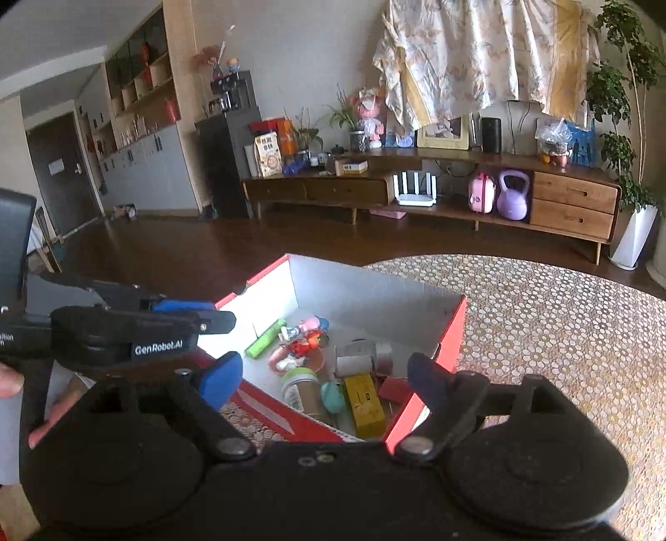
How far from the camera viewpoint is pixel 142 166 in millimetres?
2954

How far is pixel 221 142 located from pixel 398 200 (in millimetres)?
1458

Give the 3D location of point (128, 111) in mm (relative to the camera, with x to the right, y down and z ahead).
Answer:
(-2489, -2158, 2850)

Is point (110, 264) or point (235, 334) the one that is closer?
point (235, 334)

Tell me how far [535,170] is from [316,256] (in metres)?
1.301

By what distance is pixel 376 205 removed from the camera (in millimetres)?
1843

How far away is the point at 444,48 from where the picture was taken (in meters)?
1.287

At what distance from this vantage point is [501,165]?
1321mm

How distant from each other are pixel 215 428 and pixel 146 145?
363.9 cm

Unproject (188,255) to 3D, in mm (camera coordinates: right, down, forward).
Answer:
(-1012, -206, 2104)

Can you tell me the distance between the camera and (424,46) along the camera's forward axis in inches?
52.61

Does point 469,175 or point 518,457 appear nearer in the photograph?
point 518,457

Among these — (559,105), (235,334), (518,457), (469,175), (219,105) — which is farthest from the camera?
(219,105)

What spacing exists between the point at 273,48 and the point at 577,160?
223.5cm

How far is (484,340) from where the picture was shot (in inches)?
15.98

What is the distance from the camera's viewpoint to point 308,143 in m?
2.184

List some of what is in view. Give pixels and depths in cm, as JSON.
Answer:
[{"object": "flat yellow box", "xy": [366, 401], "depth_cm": 31.9}]

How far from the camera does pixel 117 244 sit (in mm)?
2756
